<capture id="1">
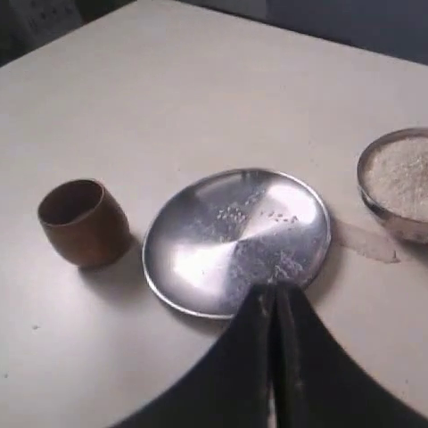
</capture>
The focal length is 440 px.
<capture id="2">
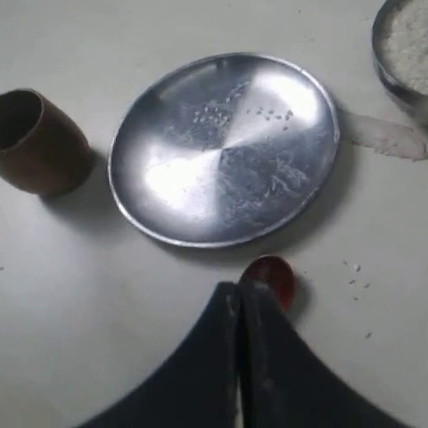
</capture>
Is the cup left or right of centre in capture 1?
Left.
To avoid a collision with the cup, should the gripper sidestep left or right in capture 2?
Right.
